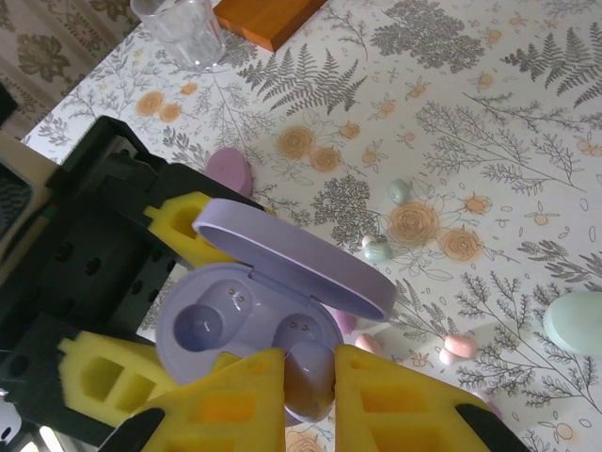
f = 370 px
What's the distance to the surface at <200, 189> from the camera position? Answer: 0.124 m, roughly.
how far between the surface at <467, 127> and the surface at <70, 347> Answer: 0.343 m or so.
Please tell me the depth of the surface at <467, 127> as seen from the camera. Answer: Approximately 0.337 m.
